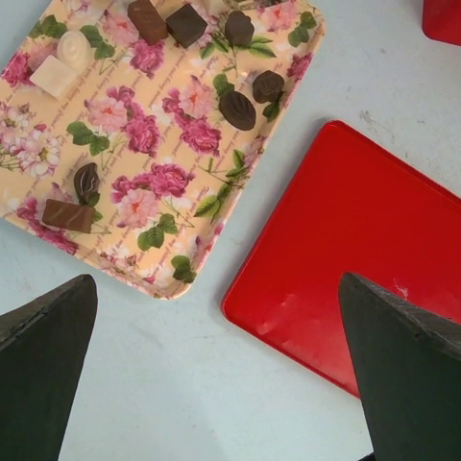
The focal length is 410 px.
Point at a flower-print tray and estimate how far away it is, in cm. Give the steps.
Location: (136, 122)
Opposite edges: (24, 41), (255, 163)
Apparent size = √((255 − 24)² + (163 − 41)²) = 261 px
Physical size ≈ 21.5 cm
Distance = focal length × physical size ÷ apparent size = 410 × 21.5 ÷ 261 = 33.8 cm
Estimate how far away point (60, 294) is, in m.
0.118
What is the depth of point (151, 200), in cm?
34.1
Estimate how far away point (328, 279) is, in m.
0.354
